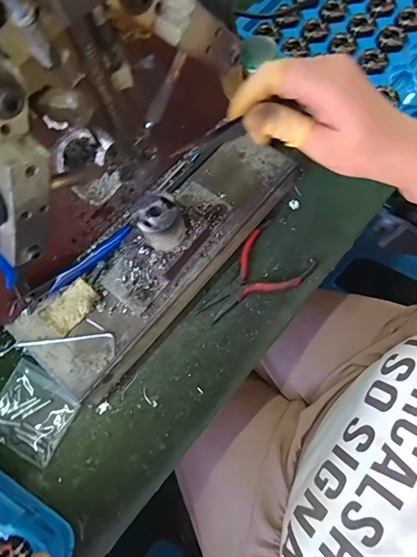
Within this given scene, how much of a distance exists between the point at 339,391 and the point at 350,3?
0.472 m

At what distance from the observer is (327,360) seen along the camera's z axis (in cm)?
53.2

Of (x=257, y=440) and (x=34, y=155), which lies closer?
(x=34, y=155)

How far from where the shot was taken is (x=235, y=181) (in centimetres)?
37.0

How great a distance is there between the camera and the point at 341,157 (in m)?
0.255

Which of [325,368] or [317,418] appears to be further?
[325,368]

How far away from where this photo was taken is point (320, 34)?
440mm

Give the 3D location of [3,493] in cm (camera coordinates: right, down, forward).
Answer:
(-16.7, 17.5, 30.9)

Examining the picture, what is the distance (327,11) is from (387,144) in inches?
11.82

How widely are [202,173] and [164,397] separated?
0.218 meters

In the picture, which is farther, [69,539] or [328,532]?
[69,539]

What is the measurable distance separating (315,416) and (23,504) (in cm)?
33.0

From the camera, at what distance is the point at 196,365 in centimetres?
36.6

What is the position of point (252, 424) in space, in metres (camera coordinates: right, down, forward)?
(0.059, 0.194, 0.506)

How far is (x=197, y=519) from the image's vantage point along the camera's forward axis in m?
0.531

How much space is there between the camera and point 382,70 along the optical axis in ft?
1.375

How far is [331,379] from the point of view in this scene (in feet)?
1.612

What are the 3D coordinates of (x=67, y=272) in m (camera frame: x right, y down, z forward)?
(-0.126, -0.006, 0.337)

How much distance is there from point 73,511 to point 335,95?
38.6cm

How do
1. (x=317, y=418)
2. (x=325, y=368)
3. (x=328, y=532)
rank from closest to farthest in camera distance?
1. (x=328, y=532)
2. (x=317, y=418)
3. (x=325, y=368)

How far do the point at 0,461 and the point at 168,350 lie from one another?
0.597ft

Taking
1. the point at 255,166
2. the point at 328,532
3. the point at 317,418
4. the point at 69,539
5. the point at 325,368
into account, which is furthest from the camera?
the point at 325,368

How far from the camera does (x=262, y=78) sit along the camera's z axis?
0.784ft
